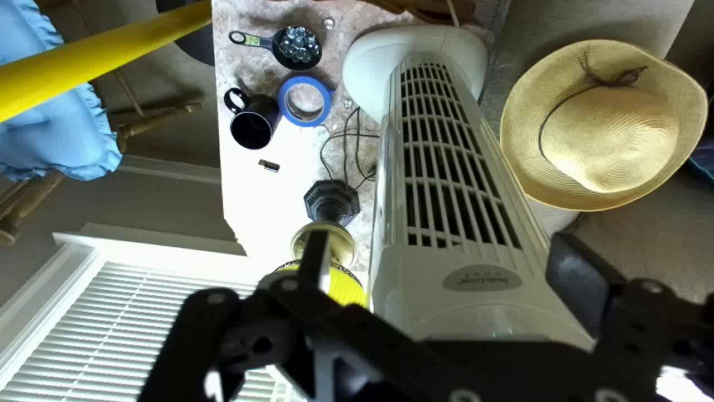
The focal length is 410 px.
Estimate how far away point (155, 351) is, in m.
0.95
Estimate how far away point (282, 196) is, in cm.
92.7
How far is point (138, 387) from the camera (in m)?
0.88
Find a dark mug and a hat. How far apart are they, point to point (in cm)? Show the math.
Dark mug: at (254, 121), depth ≈ 77.0 cm
Hat: at (603, 119), depth ≈ 58.6 cm
Offset in the image plane ≈ 54.8 cm
Depth offset = 77.0 - 58.6 = 18.4 cm
Total distance = √(offset in the image plane² + depth offset²) = √(54.8² + 18.4²) = 57.8 cm
